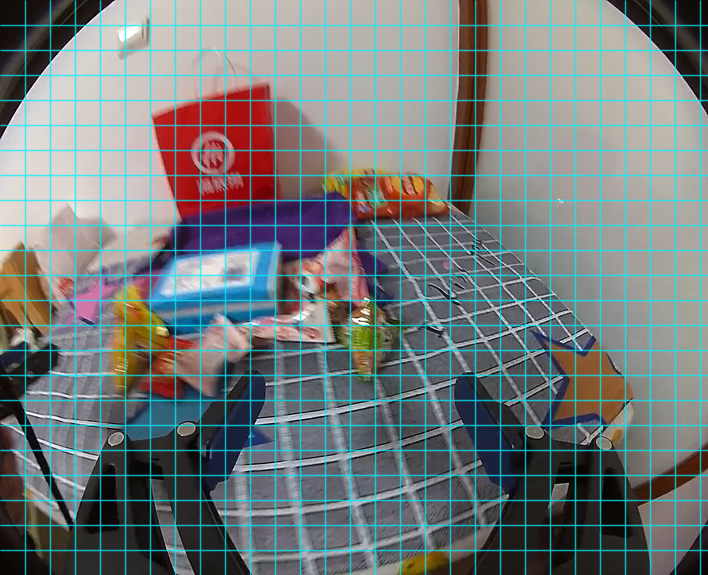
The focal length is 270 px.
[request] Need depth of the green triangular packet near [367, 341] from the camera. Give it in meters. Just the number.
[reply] 0.225
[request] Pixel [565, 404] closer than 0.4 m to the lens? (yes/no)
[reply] Yes.
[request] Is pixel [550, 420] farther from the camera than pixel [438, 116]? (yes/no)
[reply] No.
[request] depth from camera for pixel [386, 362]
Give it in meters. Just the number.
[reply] 0.251
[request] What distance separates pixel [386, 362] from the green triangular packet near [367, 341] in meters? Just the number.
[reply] 0.040
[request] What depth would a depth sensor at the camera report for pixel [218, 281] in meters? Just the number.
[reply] 0.261
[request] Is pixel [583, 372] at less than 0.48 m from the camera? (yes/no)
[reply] Yes.
